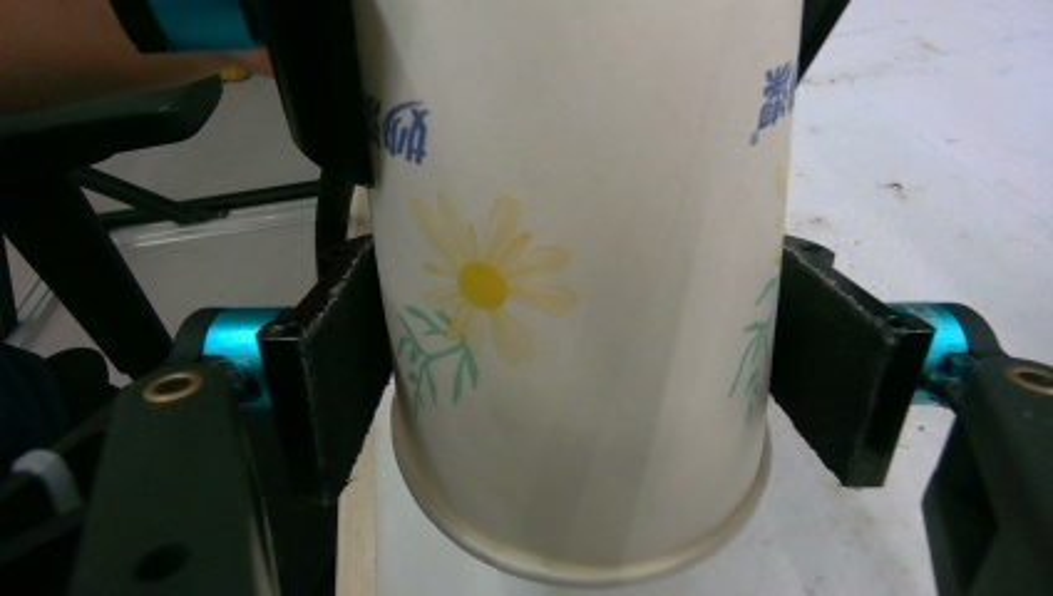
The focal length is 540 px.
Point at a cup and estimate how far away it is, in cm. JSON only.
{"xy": [584, 187], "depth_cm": 6.4}
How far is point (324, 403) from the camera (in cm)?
7.6
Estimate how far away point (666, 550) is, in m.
0.09
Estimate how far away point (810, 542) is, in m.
0.16
